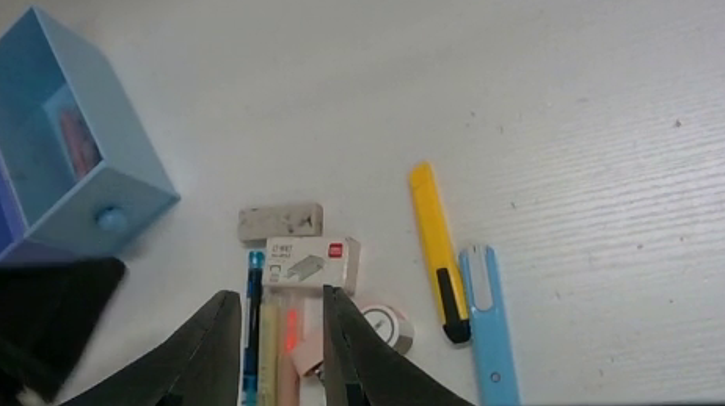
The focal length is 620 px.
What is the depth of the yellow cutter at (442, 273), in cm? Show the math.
Actual size ≈ 10.1 cm
Endpoints: (415, 167), (461, 343)
Size in the image = √((461 − 415)² + (343 − 167)²) = 182 px
Depth = focal length × actual size / size in the image = 620 × 10.1 / 182 = 34.4 cm
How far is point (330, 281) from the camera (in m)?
0.349
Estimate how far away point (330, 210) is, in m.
0.377
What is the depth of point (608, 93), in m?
0.321
